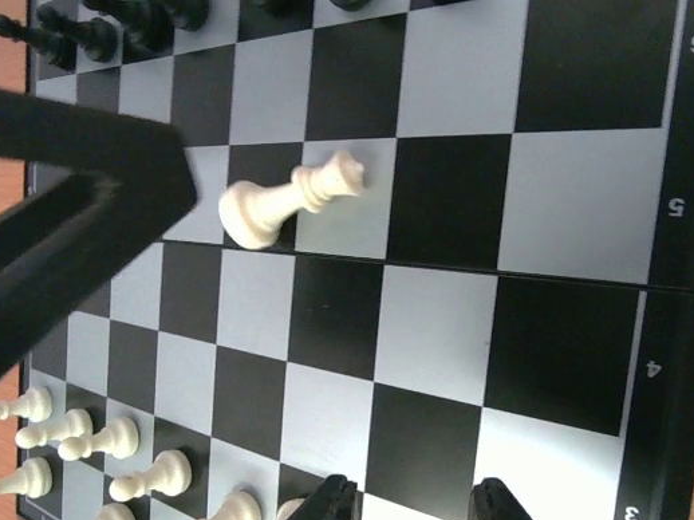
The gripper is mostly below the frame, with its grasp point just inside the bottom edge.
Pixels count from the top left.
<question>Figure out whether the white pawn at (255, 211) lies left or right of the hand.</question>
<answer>Left!</answer>
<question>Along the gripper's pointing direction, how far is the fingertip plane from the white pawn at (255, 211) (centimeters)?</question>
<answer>Around 7.6 centimeters forward.</answer>
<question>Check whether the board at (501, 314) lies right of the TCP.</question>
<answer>Yep</answer>
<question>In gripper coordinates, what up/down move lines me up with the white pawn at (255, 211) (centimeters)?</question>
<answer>You'd move 3.1 centimeters up.</answer>
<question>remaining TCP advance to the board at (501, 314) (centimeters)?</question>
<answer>Around 4.1 centimeters forward.</answer>
